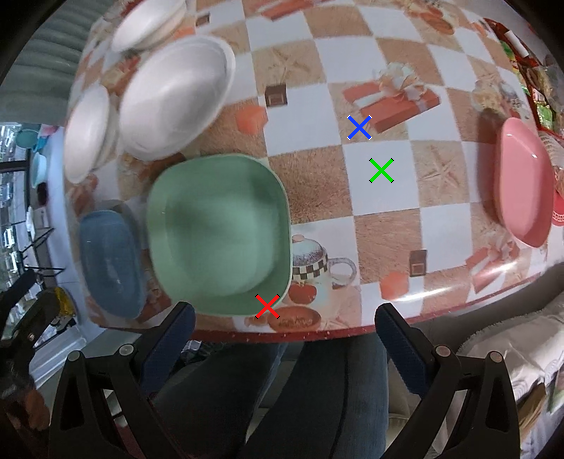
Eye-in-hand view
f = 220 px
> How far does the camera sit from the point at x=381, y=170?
16.5 centimetres
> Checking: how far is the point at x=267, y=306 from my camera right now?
18.5 centimetres
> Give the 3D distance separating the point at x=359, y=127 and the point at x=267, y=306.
17.8 centimetres
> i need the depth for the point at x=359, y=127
16.1 centimetres
